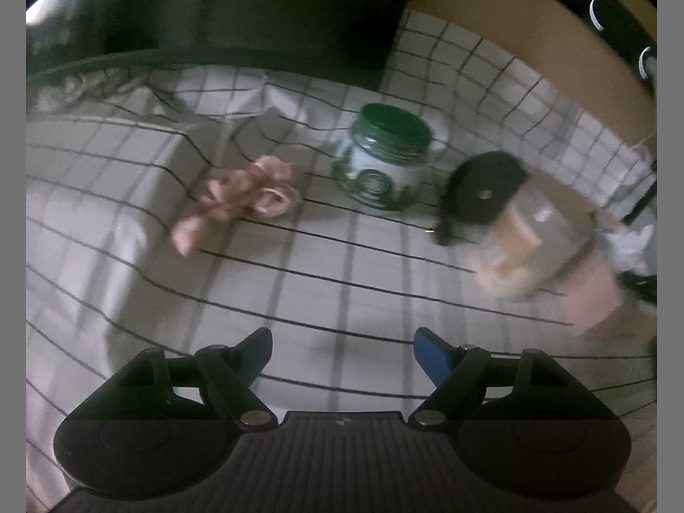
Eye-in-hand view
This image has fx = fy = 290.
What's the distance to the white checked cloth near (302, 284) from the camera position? 7.8 in.
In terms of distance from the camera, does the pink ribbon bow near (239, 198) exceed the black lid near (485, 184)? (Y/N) N.
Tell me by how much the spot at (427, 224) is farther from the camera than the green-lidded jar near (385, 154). 2.1 in.
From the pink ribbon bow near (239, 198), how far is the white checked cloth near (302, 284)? 3.2 in.
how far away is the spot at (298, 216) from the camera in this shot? 9.4 in.
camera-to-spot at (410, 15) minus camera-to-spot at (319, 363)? 3.2 in.
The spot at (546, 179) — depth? 7.7 in.
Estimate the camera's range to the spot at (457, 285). 9.3 in.
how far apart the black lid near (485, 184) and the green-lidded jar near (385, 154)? 4.2 in.
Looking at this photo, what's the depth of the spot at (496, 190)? 9.6 in.
